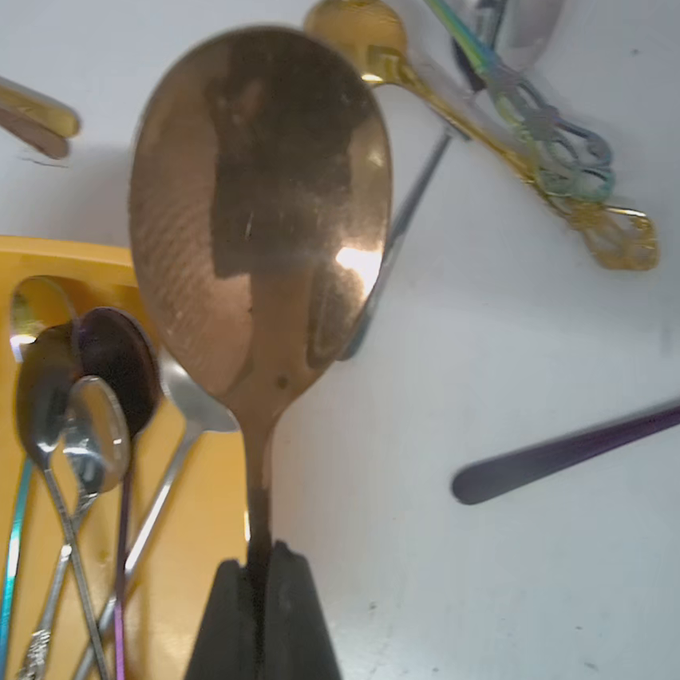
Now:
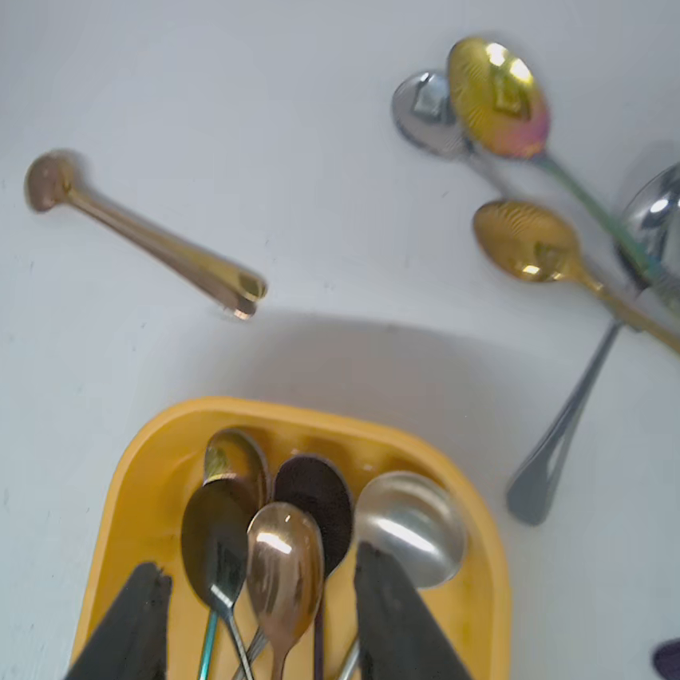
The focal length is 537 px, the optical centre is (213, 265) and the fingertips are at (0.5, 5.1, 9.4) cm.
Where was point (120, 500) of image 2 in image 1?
out of view
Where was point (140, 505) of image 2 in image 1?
out of view
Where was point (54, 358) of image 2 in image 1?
out of view
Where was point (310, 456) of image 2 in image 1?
[112, 307]
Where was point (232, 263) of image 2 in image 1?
[43, 99]
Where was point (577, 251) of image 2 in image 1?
[412, 51]
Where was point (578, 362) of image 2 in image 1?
[406, 180]
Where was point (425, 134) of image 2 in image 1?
out of view
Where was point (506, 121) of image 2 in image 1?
out of view
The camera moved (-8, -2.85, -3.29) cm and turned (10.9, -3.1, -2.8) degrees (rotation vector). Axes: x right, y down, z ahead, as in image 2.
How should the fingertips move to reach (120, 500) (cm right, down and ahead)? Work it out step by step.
Same point in image 1: out of view, so can't triangulate
Estimated depth ≈ 24.5 cm
Right of the camera ≈ -4.3 cm
Down from the camera ≈ 10.0 cm
From the fingertips = (right, down, depth) − fingertips = (-4.3, 10.0, 24.5) − (0.5, 5.1, 9.4) = (-4.8, 4.9, 15.1) cm
Between the fingers? no
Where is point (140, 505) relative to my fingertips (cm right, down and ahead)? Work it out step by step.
Same point in image 1: out of view, so can't triangulate
Estimated depth ≈ 25.7 cm
Right of the camera ≈ -3.5 cm
Down from the camera ≈ 10.7 cm
From the fingertips = (right, down, depth) − fingertips = (-3.5, 10.7, 25.7) − (0.5, 5.1, 9.4) = (-4.0, 5.6, 16.3) cm
Between the fingers? no
